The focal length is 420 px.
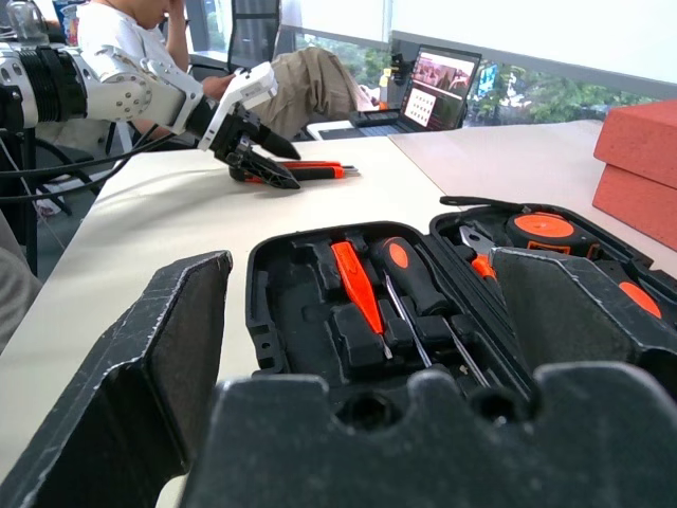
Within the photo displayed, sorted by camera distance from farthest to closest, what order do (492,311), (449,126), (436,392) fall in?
1. (449,126)
2. (492,311)
3. (436,392)

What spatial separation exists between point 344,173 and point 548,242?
11.03 inches

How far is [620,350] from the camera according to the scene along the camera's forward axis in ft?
0.20

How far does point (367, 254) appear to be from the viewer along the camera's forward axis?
33.8 cm

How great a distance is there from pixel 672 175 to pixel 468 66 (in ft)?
2.11

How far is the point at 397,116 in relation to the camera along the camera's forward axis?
3.835 feet

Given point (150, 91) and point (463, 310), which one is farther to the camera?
point (150, 91)

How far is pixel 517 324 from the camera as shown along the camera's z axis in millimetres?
92

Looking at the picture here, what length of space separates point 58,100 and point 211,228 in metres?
0.17

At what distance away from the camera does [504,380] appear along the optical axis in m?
0.23

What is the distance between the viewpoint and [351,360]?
0.24m

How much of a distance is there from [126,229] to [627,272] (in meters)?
0.44

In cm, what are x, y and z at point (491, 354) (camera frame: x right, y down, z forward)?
(9.2, 6.0, 24.3)

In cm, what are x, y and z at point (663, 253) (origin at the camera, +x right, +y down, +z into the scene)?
(28.9, 0.1, 36.1)

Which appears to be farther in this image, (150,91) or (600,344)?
(150,91)

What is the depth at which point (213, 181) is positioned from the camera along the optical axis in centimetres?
52.1

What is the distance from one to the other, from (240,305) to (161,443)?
0.26m

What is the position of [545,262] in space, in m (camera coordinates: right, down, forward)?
(0.041, 0.002, 0.080)

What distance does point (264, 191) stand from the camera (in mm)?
496

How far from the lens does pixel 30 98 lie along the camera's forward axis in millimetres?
343

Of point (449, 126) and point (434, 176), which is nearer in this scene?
point (434, 176)

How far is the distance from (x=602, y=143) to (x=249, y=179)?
378 mm

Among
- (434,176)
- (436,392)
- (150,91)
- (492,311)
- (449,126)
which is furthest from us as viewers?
(449,126)
